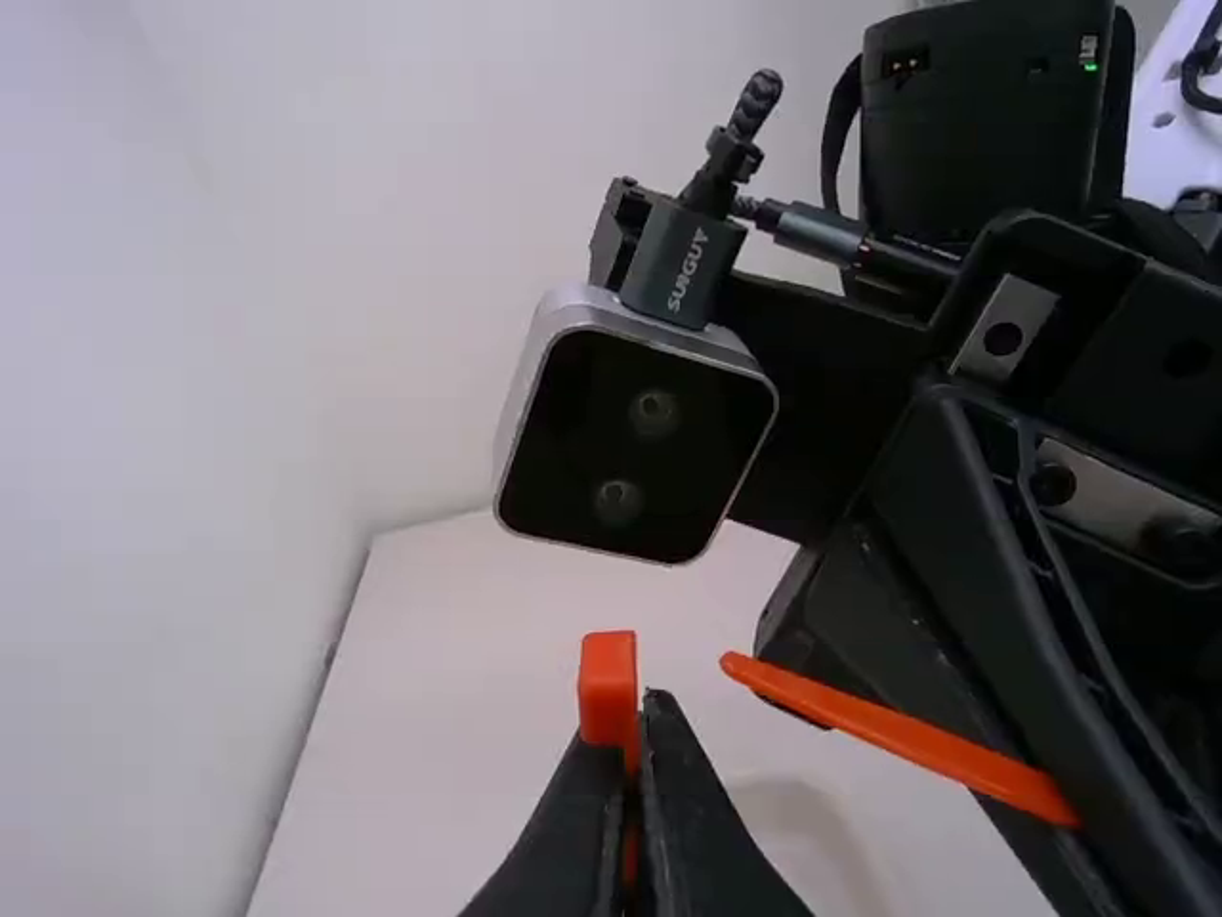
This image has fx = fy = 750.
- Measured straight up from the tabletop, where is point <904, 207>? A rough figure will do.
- 39 centimeters
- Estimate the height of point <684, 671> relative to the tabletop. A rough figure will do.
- 0 centimeters
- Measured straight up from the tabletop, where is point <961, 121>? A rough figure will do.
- 41 centimeters
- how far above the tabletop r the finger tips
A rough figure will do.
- 36 centimeters
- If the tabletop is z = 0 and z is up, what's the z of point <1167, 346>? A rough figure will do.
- 38 centimeters
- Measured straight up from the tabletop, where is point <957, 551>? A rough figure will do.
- 37 centimeters
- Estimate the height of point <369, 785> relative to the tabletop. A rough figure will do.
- 0 centimeters
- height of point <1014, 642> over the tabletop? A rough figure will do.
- 36 centimeters
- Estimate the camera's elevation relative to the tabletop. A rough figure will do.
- 43 centimeters
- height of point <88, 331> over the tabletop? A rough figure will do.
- 37 centimeters
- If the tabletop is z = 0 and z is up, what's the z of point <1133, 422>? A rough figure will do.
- 37 centimeters
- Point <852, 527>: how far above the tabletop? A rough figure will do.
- 36 centimeters
